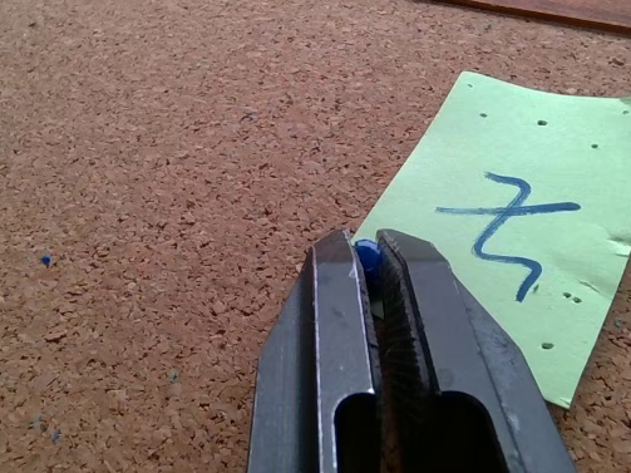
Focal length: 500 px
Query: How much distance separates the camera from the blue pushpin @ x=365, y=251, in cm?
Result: 9.6
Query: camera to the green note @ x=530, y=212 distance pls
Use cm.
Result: 10.6
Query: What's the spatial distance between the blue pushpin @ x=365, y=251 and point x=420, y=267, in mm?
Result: 17
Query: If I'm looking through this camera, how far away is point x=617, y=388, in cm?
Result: 8.6
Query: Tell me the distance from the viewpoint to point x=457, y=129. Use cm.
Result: 12.2
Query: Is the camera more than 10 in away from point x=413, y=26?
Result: No.
